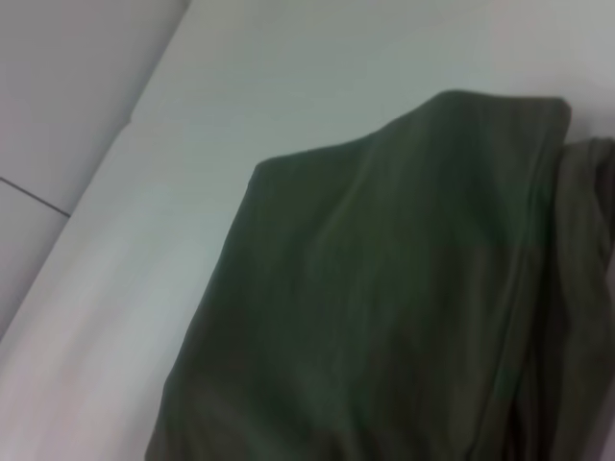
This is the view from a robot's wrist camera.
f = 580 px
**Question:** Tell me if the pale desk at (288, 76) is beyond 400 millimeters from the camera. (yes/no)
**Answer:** yes

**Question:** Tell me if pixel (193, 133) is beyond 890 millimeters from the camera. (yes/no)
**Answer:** no

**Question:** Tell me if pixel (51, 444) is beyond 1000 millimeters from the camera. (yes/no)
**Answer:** no

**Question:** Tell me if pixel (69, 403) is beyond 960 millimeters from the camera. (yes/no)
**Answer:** no

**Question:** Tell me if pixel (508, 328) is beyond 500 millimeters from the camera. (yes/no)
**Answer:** no

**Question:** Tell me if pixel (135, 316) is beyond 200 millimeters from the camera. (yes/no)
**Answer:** yes

